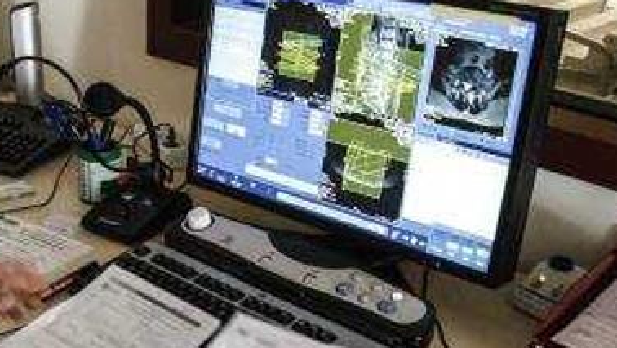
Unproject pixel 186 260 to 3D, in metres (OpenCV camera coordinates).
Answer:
(-0.18, 0.13, 1.20)

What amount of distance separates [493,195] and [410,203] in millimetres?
117

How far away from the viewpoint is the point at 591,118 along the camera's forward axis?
1.29 metres

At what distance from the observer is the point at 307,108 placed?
1167 millimetres

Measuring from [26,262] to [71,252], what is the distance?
0.07 metres

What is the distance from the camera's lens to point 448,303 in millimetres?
1226

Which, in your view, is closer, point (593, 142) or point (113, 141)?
point (593, 142)

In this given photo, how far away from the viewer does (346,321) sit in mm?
1068

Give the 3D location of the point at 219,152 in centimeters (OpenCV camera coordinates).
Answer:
(-14, -3, 128)

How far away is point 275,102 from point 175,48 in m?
0.50

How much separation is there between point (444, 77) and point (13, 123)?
3.23 feet

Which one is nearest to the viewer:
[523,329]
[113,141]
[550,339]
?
[550,339]

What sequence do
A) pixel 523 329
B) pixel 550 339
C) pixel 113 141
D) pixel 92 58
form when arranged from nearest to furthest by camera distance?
pixel 550 339 → pixel 523 329 → pixel 113 141 → pixel 92 58

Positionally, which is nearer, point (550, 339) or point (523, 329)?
point (550, 339)

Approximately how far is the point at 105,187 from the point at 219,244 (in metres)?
0.31

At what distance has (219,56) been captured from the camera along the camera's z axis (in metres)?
1.25

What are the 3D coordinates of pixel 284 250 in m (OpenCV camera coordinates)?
(-0.03, 0.11, 1.20)

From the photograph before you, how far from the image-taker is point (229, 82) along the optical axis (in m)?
1.24

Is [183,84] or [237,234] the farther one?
[183,84]

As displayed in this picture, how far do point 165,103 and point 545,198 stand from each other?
2.68 feet

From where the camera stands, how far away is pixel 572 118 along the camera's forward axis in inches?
50.7

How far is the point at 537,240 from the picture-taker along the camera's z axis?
51.4 inches

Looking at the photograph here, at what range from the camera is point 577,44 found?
54.3 inches
